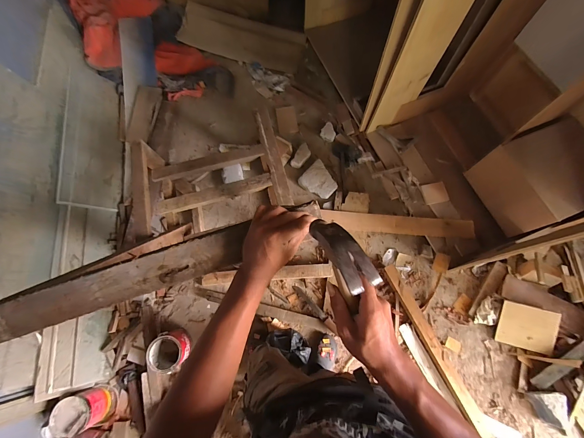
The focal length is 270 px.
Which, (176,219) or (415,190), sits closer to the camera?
(176,219)

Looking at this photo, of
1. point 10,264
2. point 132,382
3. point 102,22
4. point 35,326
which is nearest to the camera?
point 35,326

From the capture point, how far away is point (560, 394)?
1126mm

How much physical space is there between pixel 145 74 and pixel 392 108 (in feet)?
5.25

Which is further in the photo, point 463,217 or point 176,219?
point 463,217

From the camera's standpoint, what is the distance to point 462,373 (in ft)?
4.05

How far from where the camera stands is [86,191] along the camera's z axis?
144.7 cm

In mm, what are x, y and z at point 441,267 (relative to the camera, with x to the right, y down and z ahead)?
(763, 246, 1356)

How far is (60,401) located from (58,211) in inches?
33.93

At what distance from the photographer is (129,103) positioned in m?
1.71

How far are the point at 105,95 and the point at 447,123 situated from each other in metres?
2.12

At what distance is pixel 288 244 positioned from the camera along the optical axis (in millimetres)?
408

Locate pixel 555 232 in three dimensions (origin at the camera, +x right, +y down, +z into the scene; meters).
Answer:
(1.097, 0.056, 1.103)

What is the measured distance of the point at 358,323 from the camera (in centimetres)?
34.6

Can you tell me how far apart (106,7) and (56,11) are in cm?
28.6

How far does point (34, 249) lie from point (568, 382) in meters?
2.47

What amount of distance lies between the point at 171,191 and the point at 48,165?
0.71m

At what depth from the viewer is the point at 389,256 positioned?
141.5 cm

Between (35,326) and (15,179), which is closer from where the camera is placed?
(35,326)

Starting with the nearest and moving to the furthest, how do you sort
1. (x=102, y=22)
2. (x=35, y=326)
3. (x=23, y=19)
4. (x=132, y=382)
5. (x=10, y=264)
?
(x=35, y=326), (x=10, y=264), (x=132, y=382), (x=23, y=19), (x=102, y=22)

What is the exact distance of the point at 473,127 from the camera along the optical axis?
1.58 meters

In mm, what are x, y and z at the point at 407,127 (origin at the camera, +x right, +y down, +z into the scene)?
(704, -562, 1622)

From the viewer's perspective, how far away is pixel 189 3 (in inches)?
72.67
